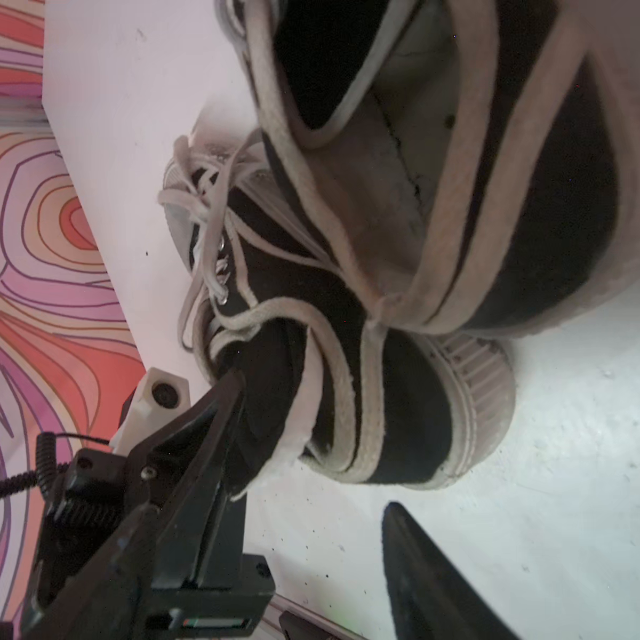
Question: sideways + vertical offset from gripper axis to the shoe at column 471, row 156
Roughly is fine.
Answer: 0.04 meters right and 0.08 meters up

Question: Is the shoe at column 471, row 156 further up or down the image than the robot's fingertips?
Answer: up

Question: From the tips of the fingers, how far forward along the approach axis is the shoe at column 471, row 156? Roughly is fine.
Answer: 0.03 meters

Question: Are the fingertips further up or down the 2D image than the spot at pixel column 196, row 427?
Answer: down

